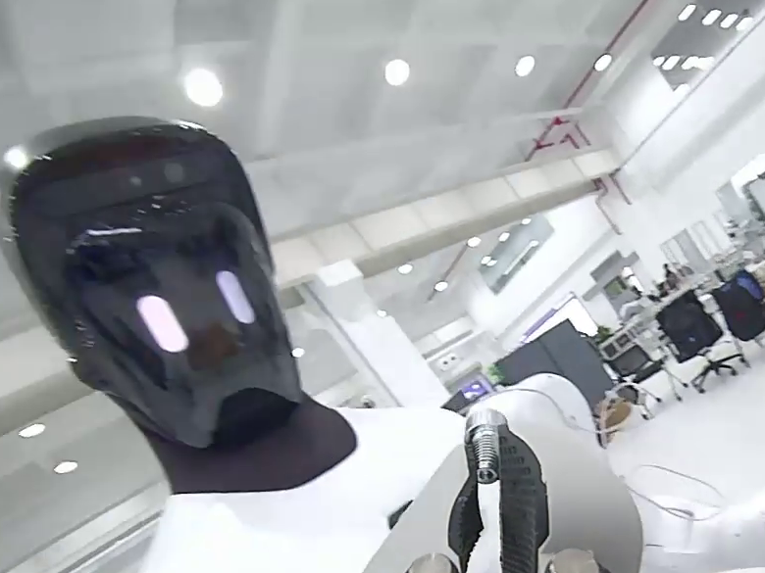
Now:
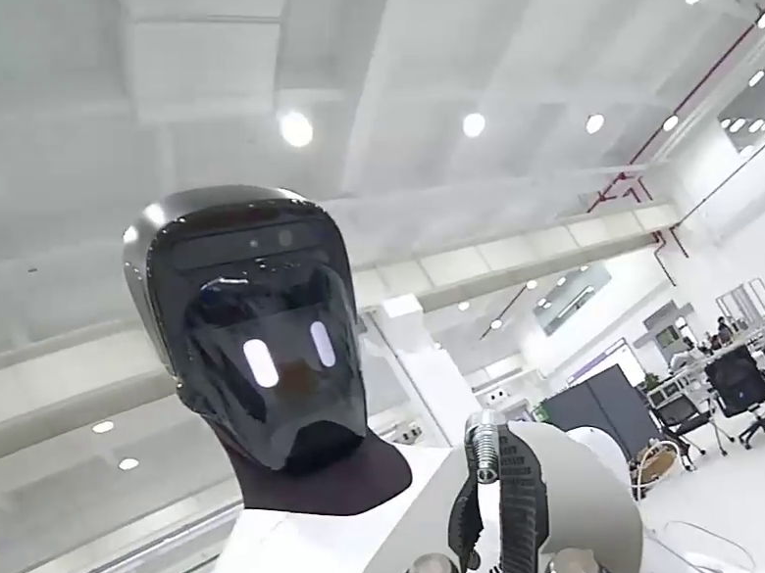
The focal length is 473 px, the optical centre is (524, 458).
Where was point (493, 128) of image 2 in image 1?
[419, 75]
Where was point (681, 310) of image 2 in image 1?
[626, 260]
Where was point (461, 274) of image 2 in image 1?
[399, 235]
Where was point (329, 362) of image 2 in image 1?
[246, 319]
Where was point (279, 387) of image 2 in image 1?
[189, 352]
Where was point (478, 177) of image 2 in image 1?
[406, 130]
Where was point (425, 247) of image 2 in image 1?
[357, 208]
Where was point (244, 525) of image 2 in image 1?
[173, 513]
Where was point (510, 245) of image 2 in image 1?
[448, 202]
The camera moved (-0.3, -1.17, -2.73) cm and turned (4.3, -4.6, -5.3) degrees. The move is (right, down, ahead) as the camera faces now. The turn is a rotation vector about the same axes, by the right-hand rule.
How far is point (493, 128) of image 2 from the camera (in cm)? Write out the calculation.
Same point in image 1: (419, 75)
Lens distortion: too large to triangulate
Depth ≈ 485.4 cm
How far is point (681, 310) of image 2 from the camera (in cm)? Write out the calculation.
Same point in image 1: (626, 260)
Lens distortion: small
Corrected for the turn = (626, 260) rotated by (-4.3, 4.6, 5.3) degrees = (679, 308)
Disparity in x = 679 − 681 = -2 px, too small to triangulate
Depth ≈ 682.7 cm
